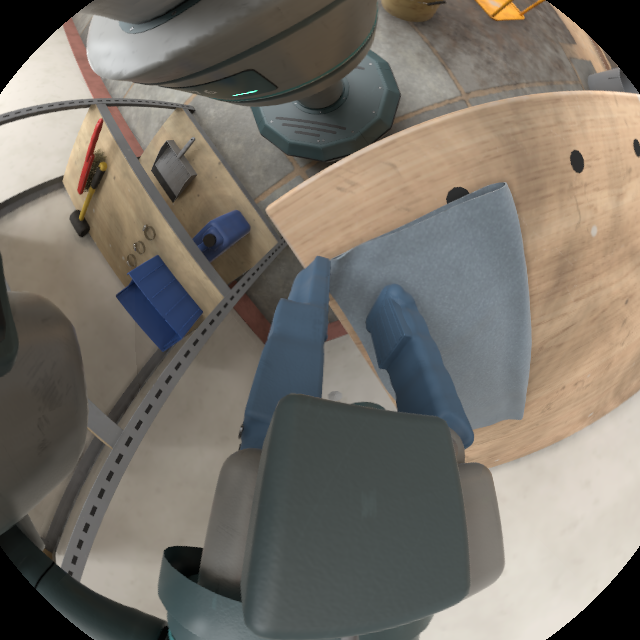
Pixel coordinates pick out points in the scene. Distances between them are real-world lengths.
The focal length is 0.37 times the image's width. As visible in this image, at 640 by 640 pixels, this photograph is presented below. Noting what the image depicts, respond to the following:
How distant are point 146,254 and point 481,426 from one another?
884mm

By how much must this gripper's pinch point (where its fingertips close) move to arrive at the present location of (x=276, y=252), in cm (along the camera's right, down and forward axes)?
(-18.0, -25.1, 77.8)

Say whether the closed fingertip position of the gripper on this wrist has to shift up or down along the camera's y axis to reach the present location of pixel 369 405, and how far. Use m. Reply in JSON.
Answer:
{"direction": "down", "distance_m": 0.039}

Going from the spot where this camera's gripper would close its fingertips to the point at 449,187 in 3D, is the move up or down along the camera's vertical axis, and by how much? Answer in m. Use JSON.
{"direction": "up", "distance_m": 0.058}

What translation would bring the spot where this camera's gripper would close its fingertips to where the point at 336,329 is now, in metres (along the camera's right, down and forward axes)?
(0.083, 0.074, 1.073)

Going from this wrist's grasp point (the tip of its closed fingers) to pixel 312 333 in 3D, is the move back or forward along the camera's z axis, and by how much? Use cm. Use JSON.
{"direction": "back", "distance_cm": 6.5}

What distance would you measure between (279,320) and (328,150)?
0.81 meters

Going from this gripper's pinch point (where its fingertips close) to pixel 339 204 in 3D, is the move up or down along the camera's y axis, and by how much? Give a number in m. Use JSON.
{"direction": "up", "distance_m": 0.049}

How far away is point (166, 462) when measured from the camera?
594 mm

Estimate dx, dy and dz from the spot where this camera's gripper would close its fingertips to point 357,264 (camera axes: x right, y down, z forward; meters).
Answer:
(0.023, -0.013, 0.008)

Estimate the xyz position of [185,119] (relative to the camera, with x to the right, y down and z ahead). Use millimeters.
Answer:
(-595, -887, 653)

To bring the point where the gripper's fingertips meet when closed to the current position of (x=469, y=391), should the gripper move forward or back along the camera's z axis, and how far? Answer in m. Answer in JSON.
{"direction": "forward", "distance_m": 0.066}

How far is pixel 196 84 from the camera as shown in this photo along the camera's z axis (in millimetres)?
142

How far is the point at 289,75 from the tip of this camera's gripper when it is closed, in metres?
0.28

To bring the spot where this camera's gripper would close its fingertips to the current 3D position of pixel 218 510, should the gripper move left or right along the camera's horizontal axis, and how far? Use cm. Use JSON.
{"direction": "left", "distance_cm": 2.2}

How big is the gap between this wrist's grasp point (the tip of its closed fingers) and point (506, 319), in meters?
0.16

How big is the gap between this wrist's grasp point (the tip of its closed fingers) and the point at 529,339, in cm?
19.3

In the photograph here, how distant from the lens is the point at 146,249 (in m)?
0.55

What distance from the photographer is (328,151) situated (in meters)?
0.66

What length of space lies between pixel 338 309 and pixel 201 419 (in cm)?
87.7
